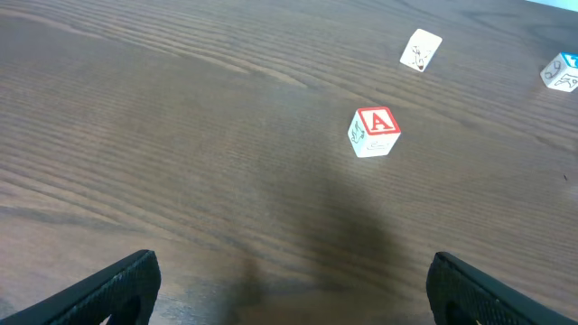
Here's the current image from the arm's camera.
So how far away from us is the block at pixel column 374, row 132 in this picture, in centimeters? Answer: 23.1 cm
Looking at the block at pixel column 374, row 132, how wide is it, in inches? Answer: 1.6 in
